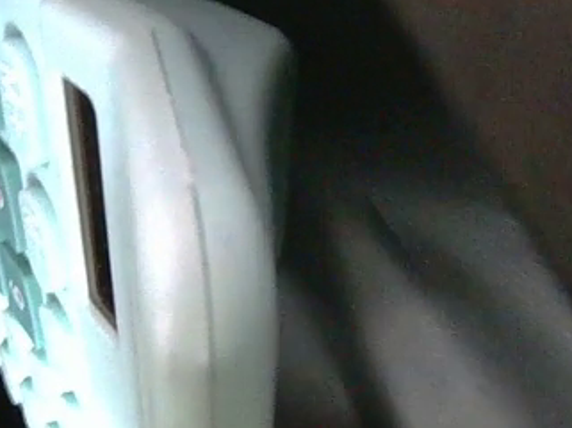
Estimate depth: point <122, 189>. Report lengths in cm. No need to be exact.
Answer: About 6 centimeters
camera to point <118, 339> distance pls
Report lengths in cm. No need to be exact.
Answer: About 8 centimeters
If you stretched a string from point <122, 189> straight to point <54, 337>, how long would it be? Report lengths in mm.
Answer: About 59 millimeters
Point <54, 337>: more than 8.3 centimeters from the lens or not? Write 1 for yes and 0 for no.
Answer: 1
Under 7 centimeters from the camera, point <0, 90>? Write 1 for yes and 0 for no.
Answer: 0
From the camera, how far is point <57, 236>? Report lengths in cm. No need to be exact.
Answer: About 9 centimeters
